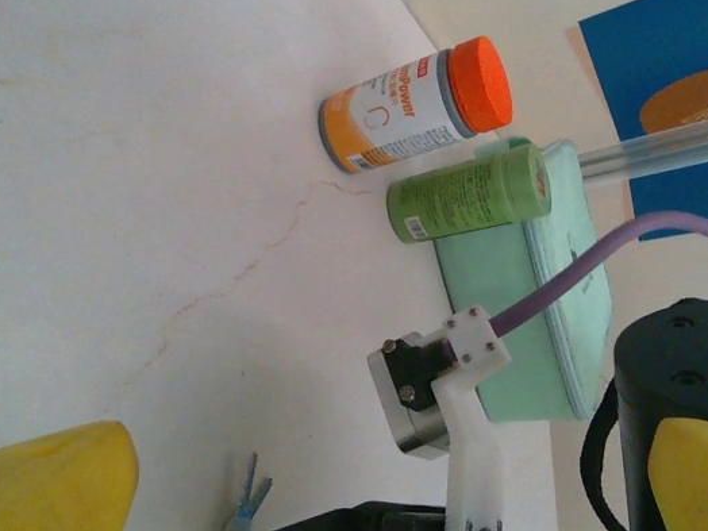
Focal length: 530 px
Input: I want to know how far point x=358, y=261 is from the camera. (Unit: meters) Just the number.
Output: 0.345
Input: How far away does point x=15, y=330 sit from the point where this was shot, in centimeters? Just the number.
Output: 17.3
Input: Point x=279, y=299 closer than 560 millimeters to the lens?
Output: Yes
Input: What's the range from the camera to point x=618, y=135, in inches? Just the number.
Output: 27.9
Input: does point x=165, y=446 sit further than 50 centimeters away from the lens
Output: No
